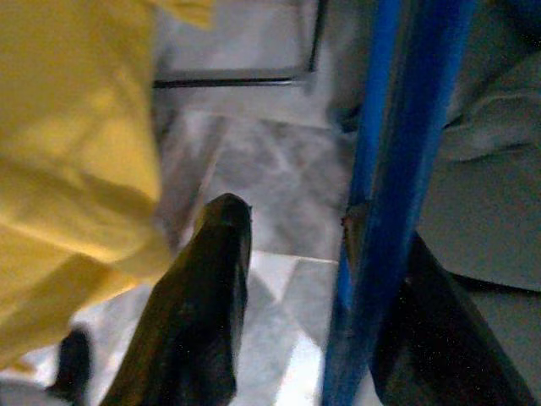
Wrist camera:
Find which of the spot at pixel (x=199, y=252) and the spot at pixel (x=224, y=179) lies farther from the camera.
the spot at pixel (x=224, y=179)
Which is nearer in depth, the spot at pixel (x=99, y=338) or the spot at pixel (x=257, y=59)?
the spot at pixel (x=99, y=338)
Say the depth of the spot at pixel (x=314, y=315). A rough figure will do. Spell it out.
twenty-eight inches
Could you check if the spot at pixel (x=214, y=75) is closer to the camera than 60 inches? True or false?
true
i need the depth for the spot at pixel (x=319, y=276)
A rough figure will do. Spell it out.
twenty-eight inches
What's the distance between the spot at pixel (x=314, y=315) and the spot at pixel (x=257, y=59)? A rough figure will do. Spell it out.
twenty-three inches
Say how far the spot at pixel (x=99, y=338) is from the spot at pixel (x=199, y=252). A rough figure will do. Spell it out.
twenty-nine inches
